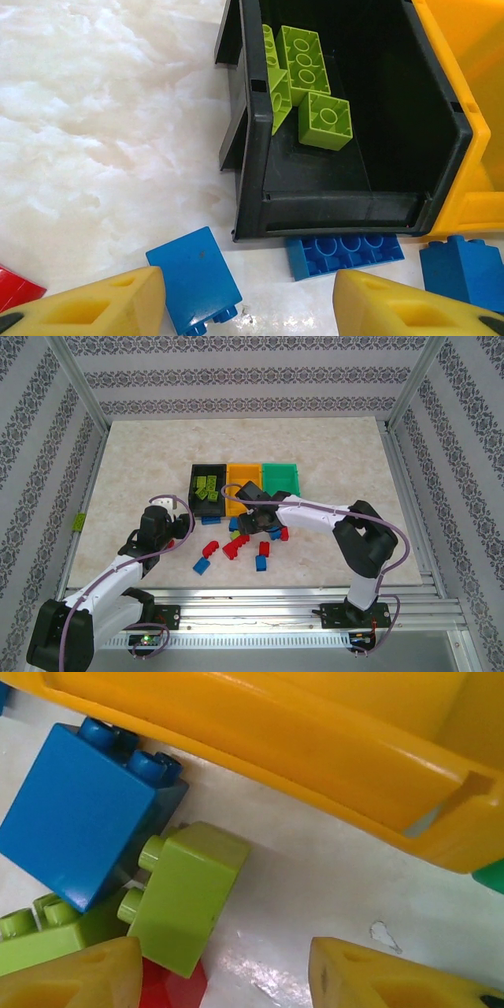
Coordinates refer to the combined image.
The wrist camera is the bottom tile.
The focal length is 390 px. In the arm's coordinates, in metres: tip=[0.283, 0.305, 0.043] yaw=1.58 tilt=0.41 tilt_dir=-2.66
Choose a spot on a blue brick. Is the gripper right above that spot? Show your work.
Blue brick: pixel (85, 815)
Where the gripper would land: (245, 910)
Error right in the image ≈ -0.037 m
Error up in the image ≈ 0.033 m
Image right, in the arm's axes = (cos(yaw), sin(yaw)) = (cos(1.58), sin(1.58)) = (-0.009, 1.000)
Image up, in the arm's axes = (-sin(yaw), cos(yaw)) = (-1.000, -0.009)
Move = error right * image right + error up * image up = -0.037 * (-0.009, 1.000) + 0.033 * (-1.000, -0.009) = (-0.033, -0.037) m
New position = tip + move = (0.283, 0.305) + (-0.033, -0.037) = (0.250, 0.268) m
Distance to move = sqrt((-0.033)^2 + (-0.037)^2) = 0.050 m
Lined up (within 0.02 m)? 0.050 >= 0.02, so no
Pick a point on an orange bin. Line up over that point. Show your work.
Orange bin: pixel (233, 697)
Where the gripper would land: (245, 910)
Error right in the image ≈ 0.004 m
Error up in the image ≈ 0.059 m
Image right, in the arm's axes = (cos(yaw), sin(yaw)) = (cos(1.58), sin(1.58)) = (-0.009, 1.000)
Image up, in the arm's axes = (-sin(yaw), cos(yaw)) = (-1.000, -0.009)
Move = error right * image right + error up * image up = 0.004 * (-0.009, 1.000) + 0.059 * (-1.000, -0.009) = (-0.059, 0.003) m
New position = tip + move = (0.283, 0.305) + (-0.059, 0.003) = (0.224, 0.308) m
Distance to move = sqrt((-0.059)^2 + 0.003^2) = 0.059 m
Lined up before moving (within 0.02 m)? 0.059 >= 0.02, so no
